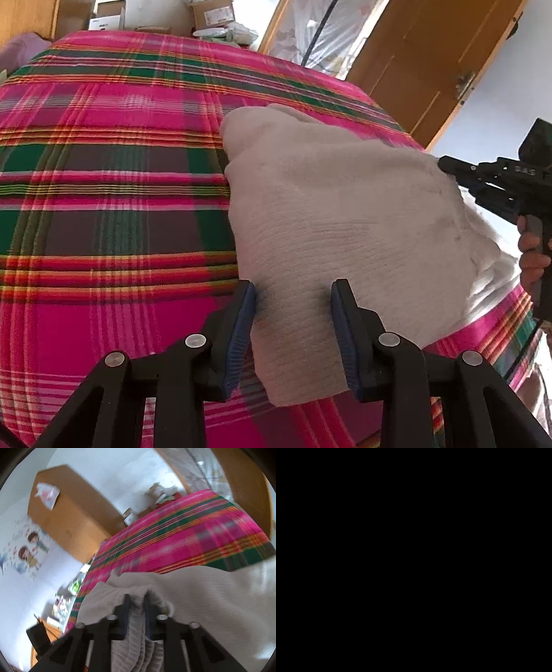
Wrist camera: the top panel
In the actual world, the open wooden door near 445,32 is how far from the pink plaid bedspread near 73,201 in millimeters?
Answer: 1739 mm.
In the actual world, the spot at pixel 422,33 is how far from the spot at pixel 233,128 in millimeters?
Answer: 1714 mm.
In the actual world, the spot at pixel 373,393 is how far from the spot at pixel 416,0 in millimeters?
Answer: 2090 mm.
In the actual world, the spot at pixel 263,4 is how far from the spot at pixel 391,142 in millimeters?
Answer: 1233 mm.
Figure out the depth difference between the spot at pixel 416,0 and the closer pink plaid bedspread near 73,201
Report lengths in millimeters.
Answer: 1044 mm.
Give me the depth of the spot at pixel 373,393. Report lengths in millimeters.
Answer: 65 mm.
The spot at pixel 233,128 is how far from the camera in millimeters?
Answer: 219 mm.
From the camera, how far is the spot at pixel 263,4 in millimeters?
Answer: 1120 mm.
